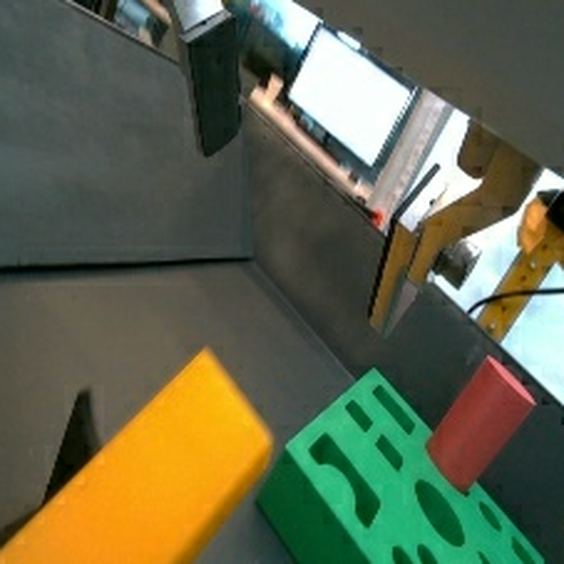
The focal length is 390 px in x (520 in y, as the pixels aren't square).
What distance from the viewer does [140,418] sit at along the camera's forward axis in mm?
171

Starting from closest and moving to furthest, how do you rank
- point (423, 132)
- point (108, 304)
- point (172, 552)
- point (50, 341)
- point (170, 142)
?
point (172, 552) < point (50, 341) < point (108, 304) < point (170, 142) < point (423, 132)

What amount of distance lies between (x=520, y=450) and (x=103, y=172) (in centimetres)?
54.9

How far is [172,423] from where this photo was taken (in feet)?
0.56

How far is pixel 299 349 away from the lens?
1.727 feet

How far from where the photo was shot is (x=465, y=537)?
352 mm

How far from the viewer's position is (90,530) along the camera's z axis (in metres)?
0.15

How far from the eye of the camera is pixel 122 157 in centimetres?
43.1

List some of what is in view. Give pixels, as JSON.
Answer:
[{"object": "bright monitor", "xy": [351, 93]}]

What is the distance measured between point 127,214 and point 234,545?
284 millimetres

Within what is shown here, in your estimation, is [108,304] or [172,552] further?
[108,304]

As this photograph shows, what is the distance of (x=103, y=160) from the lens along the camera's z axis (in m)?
0.41

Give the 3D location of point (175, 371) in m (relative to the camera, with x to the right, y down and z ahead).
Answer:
(-0.100, 0.063, 0.360)

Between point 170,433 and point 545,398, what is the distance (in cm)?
48.7

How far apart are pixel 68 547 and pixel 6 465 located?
0.372 feet

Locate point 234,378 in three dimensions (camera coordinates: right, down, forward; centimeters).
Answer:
(-4.9, 7.6, 40.4)

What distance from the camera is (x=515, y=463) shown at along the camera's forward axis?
18.92 inches

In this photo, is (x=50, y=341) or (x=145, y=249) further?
(x=145, y=249)
